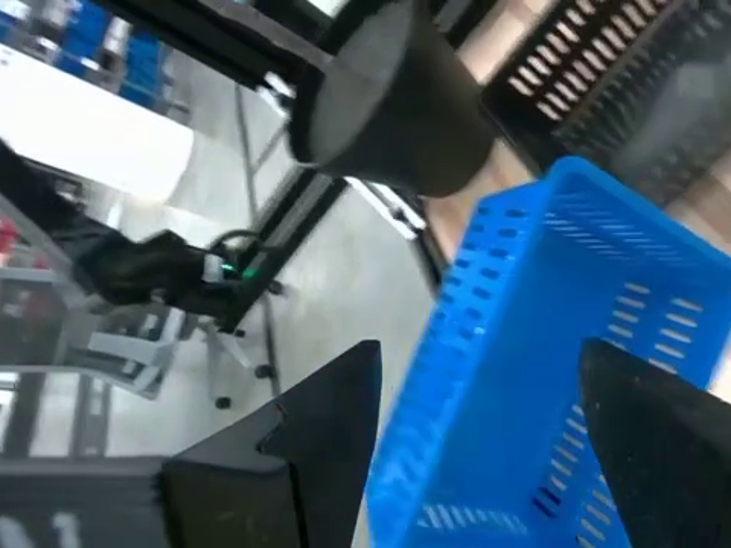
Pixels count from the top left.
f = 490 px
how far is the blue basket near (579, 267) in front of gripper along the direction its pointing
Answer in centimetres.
10.9
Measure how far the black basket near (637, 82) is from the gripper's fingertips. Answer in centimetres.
20.9
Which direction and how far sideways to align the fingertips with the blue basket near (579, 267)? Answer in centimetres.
right by 5.3
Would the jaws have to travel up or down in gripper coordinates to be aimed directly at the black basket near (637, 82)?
up
